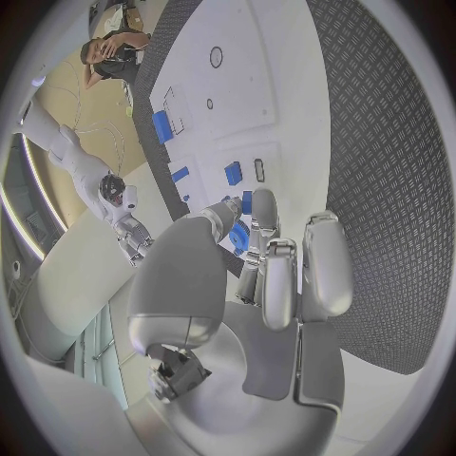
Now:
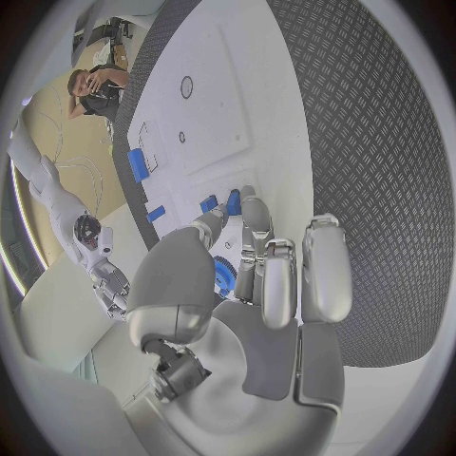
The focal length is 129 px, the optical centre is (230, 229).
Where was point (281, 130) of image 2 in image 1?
[306, 112]
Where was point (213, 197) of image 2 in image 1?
[237, 163]
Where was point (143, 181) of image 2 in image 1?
[167, 143]
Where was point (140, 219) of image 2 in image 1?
[161, 179]
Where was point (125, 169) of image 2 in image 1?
[147, 131]
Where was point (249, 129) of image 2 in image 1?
[276, 106]
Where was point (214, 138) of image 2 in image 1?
[242, 109]
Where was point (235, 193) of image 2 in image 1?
[258, 162]
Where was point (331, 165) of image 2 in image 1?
[348, 153]
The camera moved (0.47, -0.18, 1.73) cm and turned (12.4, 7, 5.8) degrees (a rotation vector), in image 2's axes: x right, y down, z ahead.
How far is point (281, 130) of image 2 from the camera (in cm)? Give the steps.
Same point in image 1: (306, 112)
Lens distortion: too large to triangulate
Depth ≈ 9.2 cm
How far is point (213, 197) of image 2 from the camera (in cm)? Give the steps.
Same point in image 1: (237, 163)
Lens distortion: too large to triangulate
Depth ≈ 15.3 cm
